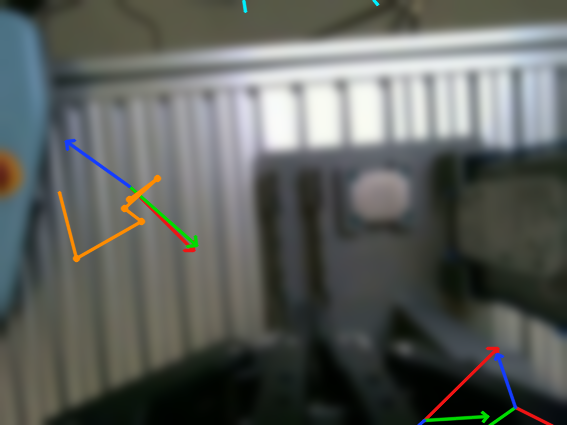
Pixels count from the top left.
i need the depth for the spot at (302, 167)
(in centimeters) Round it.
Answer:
31
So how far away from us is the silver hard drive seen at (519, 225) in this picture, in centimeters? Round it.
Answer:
22
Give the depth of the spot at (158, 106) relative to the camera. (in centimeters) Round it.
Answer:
31
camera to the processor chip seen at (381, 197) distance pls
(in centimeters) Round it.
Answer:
30
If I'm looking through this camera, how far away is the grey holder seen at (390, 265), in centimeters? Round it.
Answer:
31
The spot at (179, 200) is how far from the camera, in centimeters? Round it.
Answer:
32
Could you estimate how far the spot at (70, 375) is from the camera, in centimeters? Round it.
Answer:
32
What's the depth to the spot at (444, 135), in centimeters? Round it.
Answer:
32
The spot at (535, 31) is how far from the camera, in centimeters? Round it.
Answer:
31
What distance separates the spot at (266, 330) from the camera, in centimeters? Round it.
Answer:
32
